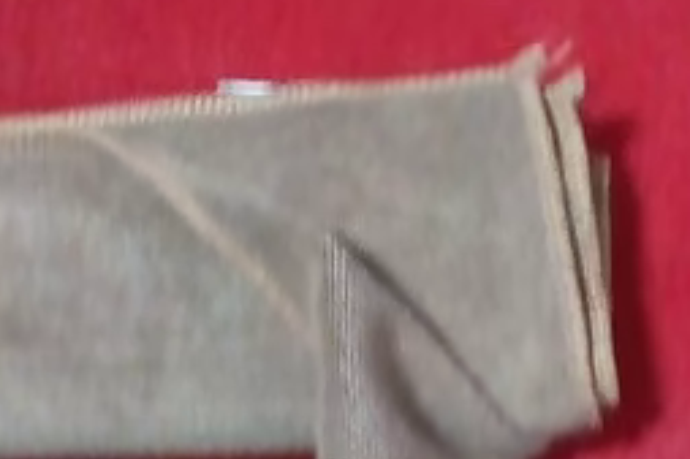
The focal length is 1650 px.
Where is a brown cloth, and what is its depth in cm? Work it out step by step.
Pixel: (240, 272)
Endpoints: (223, 85), (265, 452)
Apparent size = √((265 − 223)² + (452 − 85)²) = 369 px
True size ≈ 9.2 cm
Distance from the camera = focal length × true size ÷ apparent size = 1650 × 9.2 ÷ 369 = 41.1 cm
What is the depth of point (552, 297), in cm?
39.4
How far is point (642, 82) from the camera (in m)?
0.42
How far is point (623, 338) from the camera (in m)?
0.41
